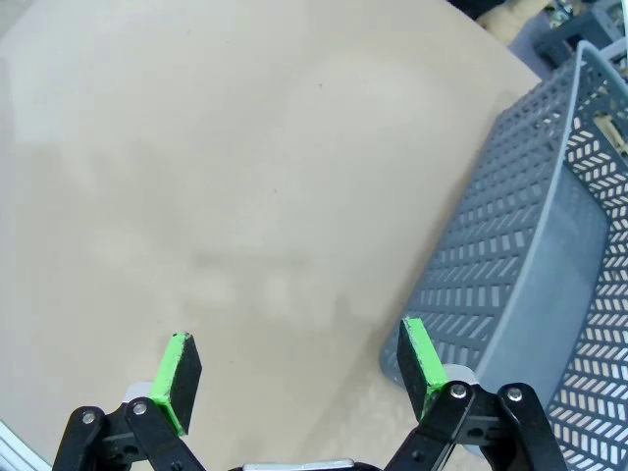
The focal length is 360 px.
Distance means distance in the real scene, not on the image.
Question: For the log: distance between the spot at pixel (146, 356) and the spot at pixel (143, 22)? Reply in plain English.
Answer: Straight-line distance, the spot at pixel (146, 356) to the spot at pixel (143, 22): 281 millimeters.

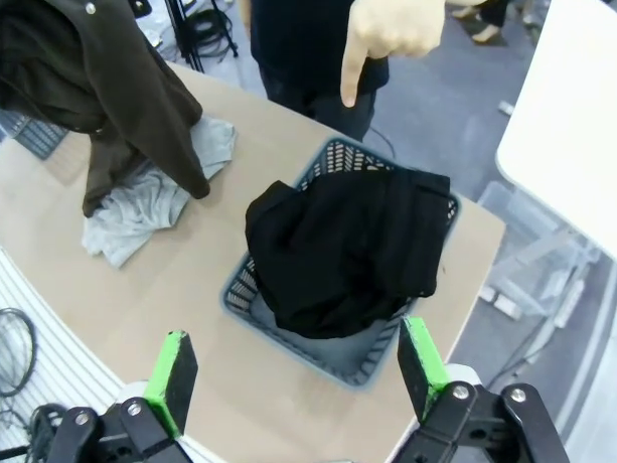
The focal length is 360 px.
Question: For the log: distance between the spot at pixel (363, 104) and the spot at pixel (326, 48)? Reply in plain English.
Answer: Straight-line distance, the spot at pixel (363, 104) to the spot at pixel (326, 48): 211 millimeters.

